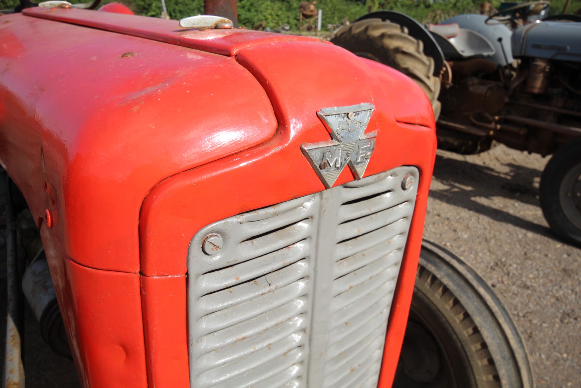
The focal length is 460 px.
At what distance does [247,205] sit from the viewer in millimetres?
846

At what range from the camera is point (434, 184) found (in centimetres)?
432

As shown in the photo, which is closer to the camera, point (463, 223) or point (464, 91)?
point (463, 223)

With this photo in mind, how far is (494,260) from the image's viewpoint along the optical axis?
118 inches

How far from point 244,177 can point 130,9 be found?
7.16 feet

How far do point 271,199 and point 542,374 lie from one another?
74.6 inches

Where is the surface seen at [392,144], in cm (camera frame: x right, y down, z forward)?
(23, -11, 102)

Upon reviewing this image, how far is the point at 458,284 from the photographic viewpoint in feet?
4.88

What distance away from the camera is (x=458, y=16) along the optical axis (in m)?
5.14

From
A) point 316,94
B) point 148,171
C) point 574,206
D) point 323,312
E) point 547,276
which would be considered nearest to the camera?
point 148,171

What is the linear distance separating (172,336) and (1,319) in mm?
1911

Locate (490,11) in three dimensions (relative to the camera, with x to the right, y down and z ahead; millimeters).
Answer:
(7146, -6529, 16312)

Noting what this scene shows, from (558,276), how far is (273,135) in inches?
107

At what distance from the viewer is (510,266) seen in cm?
295

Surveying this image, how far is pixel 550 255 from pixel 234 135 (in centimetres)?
305

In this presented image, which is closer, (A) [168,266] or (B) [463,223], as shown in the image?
(A) [168,266]

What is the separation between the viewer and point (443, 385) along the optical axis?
163 cm

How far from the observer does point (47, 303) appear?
1.18 meters

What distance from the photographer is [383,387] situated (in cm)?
144

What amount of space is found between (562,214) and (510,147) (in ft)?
3.09

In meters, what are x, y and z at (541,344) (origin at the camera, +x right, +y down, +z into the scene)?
(1.25, 0.75, 2.27)

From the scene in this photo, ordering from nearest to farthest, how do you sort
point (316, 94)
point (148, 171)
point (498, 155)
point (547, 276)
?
point (148, 171) → point (316, 94) → point (547, 276) → point (498, 155)

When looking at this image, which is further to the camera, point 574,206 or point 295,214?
point 574,206
